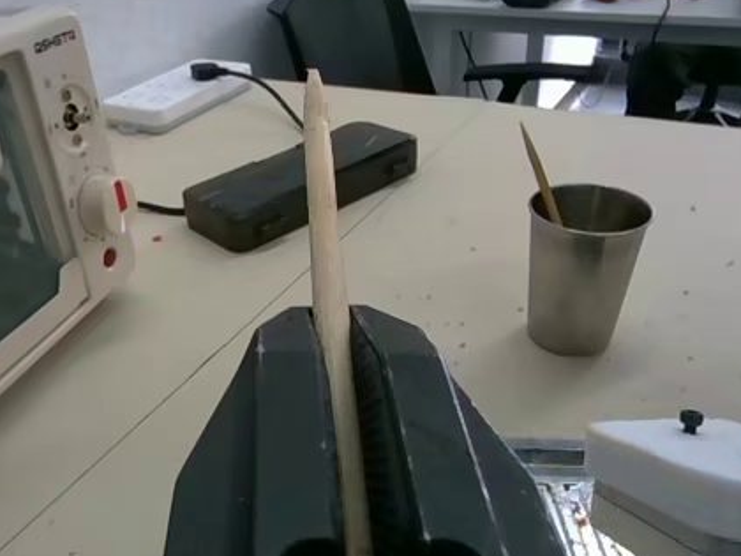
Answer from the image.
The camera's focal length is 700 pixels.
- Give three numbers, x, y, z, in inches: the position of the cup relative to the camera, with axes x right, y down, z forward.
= [6.2, -0.5, 14.0]
